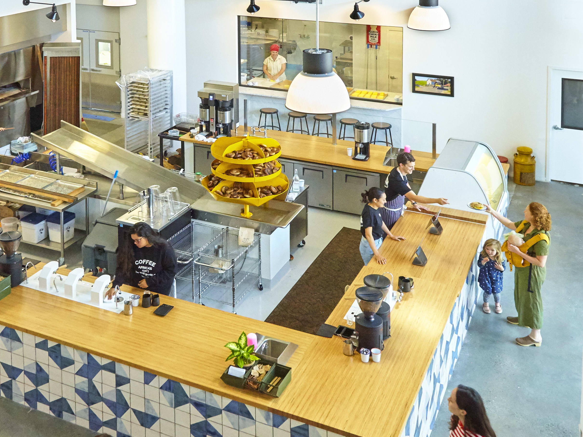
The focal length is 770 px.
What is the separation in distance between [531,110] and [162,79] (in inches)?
215

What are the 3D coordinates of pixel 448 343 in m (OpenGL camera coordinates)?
(1.25, -1.00, -6.09)

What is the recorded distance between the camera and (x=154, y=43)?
12.0m

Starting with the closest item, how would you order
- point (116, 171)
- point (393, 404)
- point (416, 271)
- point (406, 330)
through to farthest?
point (393, 404), point (406, 330), point (416, 271), point (116, 171)

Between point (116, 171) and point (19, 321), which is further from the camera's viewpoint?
point (116, 171)

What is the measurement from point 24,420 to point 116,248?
7.46ft

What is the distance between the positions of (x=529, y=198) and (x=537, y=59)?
2033 mm

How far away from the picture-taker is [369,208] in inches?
273

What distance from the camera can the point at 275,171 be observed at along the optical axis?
835cm

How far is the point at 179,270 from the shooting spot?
24.1 feet

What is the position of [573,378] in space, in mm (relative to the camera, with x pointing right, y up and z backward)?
(2395, -1356, -6443)

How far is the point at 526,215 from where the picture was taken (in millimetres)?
6537

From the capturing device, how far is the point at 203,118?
11213 mm

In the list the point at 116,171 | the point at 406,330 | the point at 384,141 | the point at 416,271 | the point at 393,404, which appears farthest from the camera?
the point at 384,141

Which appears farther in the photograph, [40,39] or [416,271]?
[40,39]

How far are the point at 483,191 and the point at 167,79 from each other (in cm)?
560

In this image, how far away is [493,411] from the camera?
19.7 feet

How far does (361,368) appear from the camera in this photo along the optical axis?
5061 mm

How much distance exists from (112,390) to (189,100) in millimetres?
9339

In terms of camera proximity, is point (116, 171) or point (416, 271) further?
point (116, 171)

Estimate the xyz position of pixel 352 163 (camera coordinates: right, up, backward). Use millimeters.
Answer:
(783, 698, -9856)

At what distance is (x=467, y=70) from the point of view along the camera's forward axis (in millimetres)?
11630

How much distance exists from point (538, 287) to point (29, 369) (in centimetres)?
430
